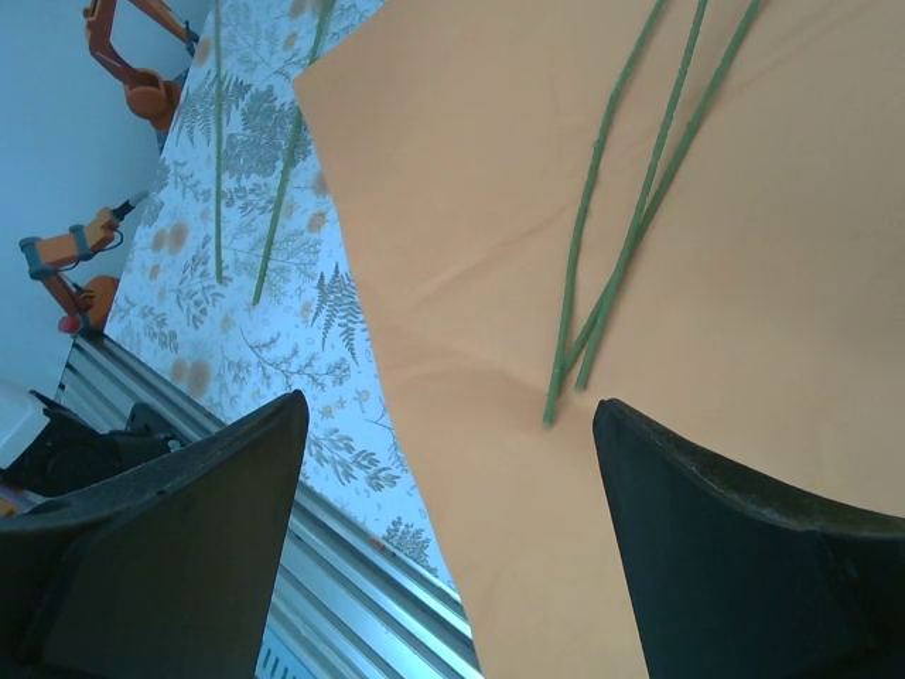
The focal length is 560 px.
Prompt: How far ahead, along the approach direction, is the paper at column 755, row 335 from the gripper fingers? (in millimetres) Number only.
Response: 109

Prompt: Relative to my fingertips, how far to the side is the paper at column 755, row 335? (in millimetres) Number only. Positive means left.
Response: -160

